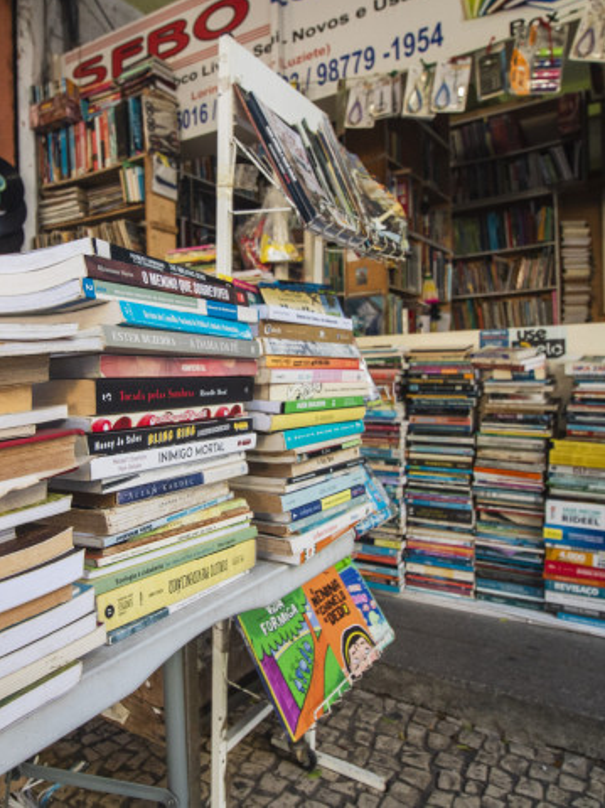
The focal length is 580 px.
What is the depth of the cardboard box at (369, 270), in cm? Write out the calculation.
Edges: (344, 273), (388, 273)
Real size ≈ 25.7 cm
Apparent size = 388 - 344 = 44 px
Distance from the camera = focal length * real size / apparent size = 580 * 25.7 / 44 = 338.8 cm
